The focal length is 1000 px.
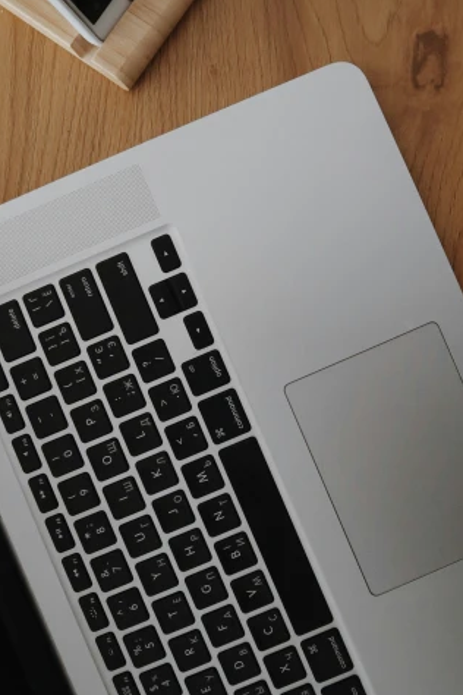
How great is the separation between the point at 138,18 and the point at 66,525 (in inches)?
13.5

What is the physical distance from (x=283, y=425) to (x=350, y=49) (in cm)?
26

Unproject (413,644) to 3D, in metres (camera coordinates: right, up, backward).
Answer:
(0.12, -0.19, -0.65)

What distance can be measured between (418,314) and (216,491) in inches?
6.9

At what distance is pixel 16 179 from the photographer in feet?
2.29

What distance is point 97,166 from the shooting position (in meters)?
0.66

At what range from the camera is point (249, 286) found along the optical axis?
25.8 inches

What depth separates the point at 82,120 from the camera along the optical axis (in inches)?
27.3

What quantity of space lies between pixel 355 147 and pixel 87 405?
245 millimetres

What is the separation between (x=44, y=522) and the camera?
67 cm

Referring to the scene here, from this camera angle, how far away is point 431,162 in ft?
2.20

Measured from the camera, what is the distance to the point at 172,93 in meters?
0.69

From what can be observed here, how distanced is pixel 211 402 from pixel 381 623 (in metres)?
0.18

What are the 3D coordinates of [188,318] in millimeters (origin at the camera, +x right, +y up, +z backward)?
(-28, 19, -657)

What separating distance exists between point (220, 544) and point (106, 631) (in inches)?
3.7

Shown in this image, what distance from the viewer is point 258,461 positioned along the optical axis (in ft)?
2.14

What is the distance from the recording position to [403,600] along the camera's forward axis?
651 millimetres

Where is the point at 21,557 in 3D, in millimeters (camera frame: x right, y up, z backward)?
(-138, -137, -665)
